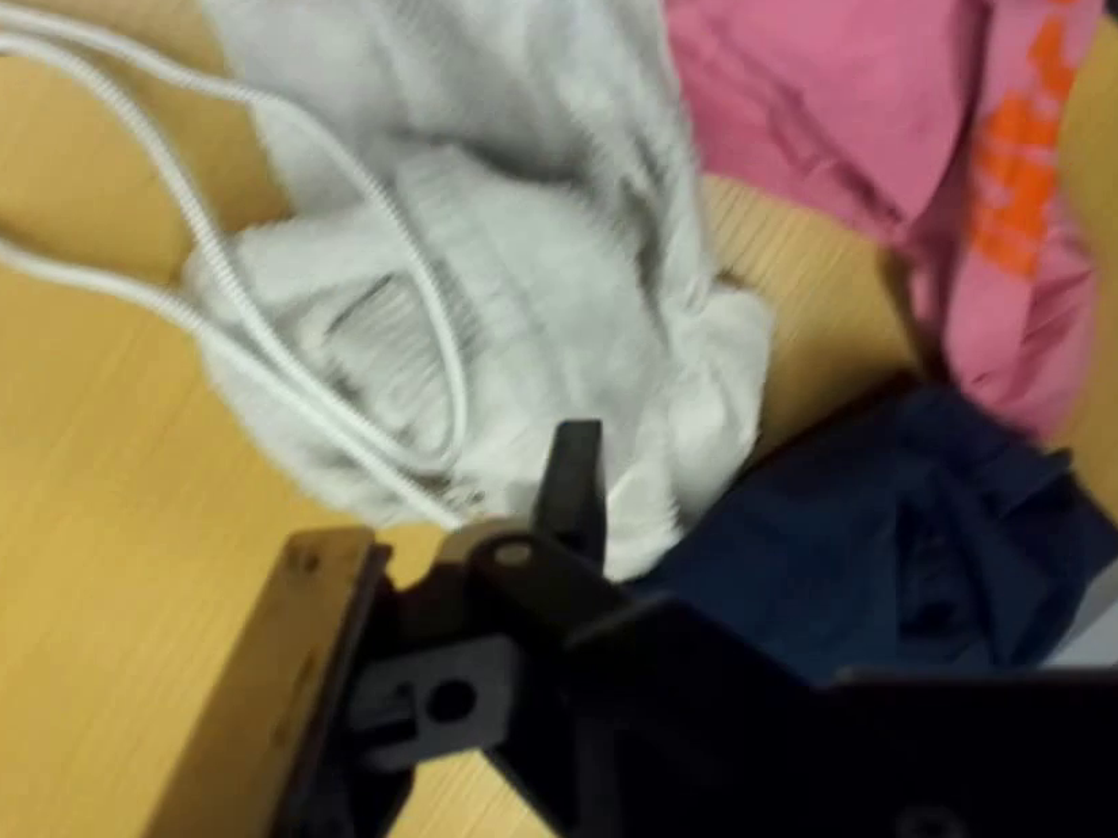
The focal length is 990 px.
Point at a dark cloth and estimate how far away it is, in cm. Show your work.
Location: (901, 551)
Edge pixels: (758, 468), (1056, 640)
Size in pixels = √((1056 − 758)² + (640 − 468)²) = 344 px
Actual size ≈ 14.5 cm
Depth = focal length × actual size ÷ size in pixels = 990 × 14.5 ÷ 344 = 41.7 cm
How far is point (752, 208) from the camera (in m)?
0.400
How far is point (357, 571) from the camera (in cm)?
10.9
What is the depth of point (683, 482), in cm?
41.4
